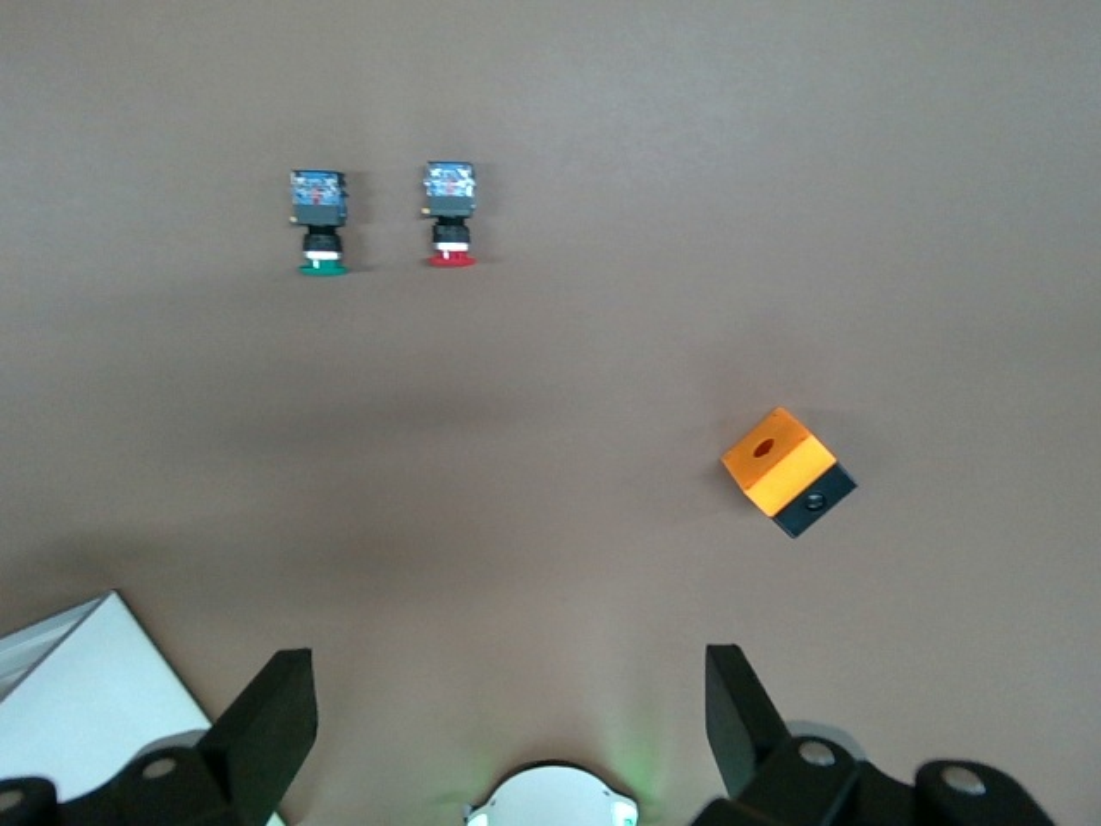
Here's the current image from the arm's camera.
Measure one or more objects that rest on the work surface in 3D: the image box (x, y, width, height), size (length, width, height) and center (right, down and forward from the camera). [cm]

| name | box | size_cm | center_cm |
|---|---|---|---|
| orange and black block | [721, 408, 136, 129] | [7.2, 7.2, 7.8] | [20.2, 4.6, 57.9] |

